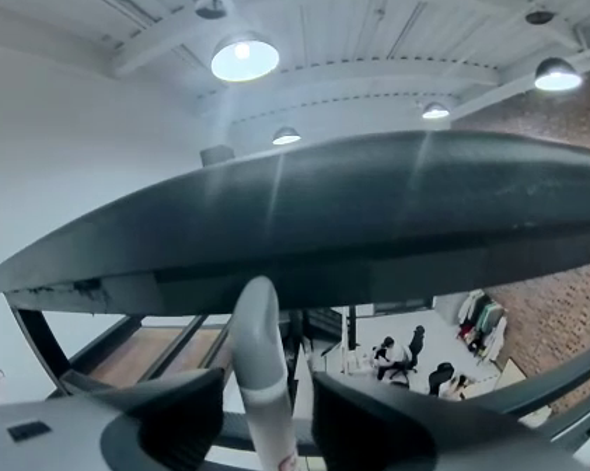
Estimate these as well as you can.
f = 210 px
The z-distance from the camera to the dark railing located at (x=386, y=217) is 7.2 centimetres.
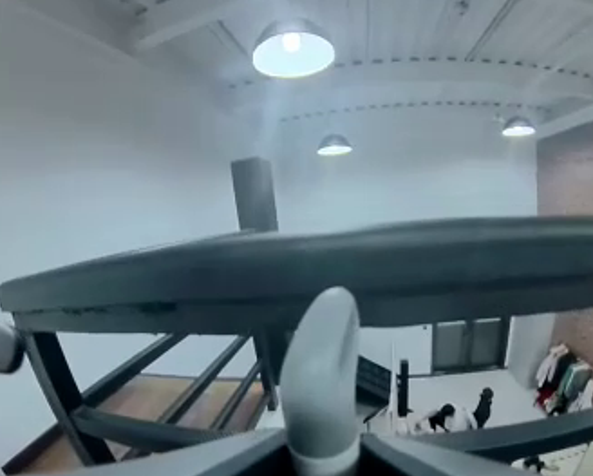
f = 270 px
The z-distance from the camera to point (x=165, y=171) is 274.2 centimetres.
